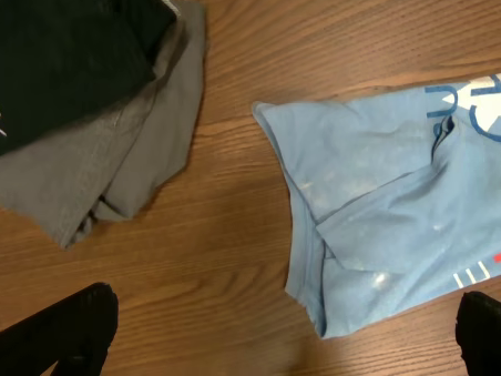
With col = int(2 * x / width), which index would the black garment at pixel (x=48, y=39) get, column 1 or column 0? Column 0
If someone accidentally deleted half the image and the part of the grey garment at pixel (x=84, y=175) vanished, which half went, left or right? Left
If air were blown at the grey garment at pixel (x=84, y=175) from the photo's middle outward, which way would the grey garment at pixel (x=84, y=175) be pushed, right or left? Left
